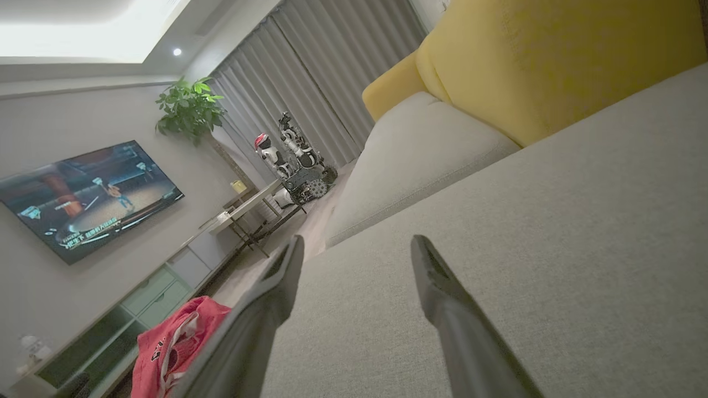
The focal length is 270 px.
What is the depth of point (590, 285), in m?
0.20
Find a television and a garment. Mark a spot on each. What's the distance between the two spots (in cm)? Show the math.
Television: pixel (89, 194), depth: about 211.2 cm
Garment: pixel (176, 342), depth: about 44.3 cm
Offset across the image: about 188.5 cm
Depth offset = 211.2 - 44.3 = 166.9 cm
Distance = sqrt(offset across the image^2 + depth offset^2) = sqrt(188.5^2 + 166.9^2) = 251.8 cm
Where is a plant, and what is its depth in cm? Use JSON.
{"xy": [191, 105], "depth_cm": 313.3}
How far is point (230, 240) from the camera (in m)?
2.76
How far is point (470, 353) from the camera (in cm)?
6.3
